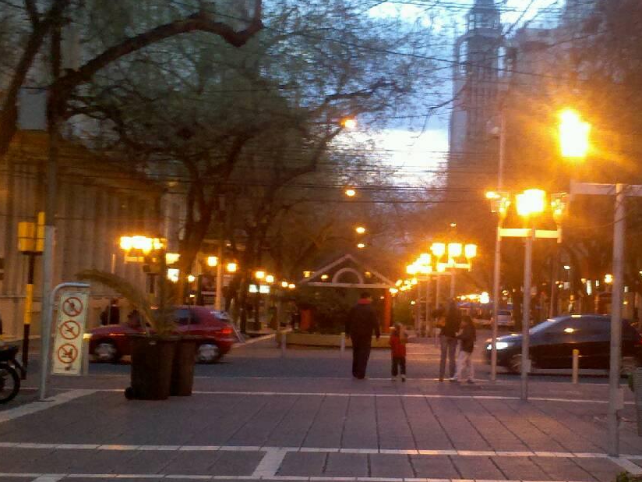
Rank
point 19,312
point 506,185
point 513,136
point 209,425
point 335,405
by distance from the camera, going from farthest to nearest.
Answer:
point 19,312 → point 506,185 → point 513,136 → point 335,405 → point 209,425

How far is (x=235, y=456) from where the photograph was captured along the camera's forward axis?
48.6 feet

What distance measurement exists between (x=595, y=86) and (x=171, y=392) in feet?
42.5

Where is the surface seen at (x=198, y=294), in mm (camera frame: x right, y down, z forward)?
(-5810, 2549, 63055)

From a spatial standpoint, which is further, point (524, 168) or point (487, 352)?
point (487, 352)

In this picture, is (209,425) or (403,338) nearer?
(209,425)

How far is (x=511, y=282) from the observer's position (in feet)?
252

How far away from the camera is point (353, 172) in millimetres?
44678

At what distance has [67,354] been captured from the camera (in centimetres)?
2322

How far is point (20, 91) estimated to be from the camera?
22.5 m

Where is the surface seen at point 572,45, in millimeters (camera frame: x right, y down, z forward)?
(2248, -1752, 11492)

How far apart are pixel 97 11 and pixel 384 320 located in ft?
126

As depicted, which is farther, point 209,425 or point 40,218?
point 40,218

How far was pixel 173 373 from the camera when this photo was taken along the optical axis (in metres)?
23.3

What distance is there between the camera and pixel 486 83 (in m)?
12.3

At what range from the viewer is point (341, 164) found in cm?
4378

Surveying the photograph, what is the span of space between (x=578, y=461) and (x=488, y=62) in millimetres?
5587

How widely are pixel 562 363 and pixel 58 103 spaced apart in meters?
18.4

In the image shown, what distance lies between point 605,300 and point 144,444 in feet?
178

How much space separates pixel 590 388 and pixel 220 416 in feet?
41.6

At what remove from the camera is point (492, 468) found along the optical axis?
14052 millimetres

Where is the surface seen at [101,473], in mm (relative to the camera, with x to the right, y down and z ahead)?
(-2195, 2338, 13423)

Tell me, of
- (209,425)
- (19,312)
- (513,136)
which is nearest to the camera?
(209,425)
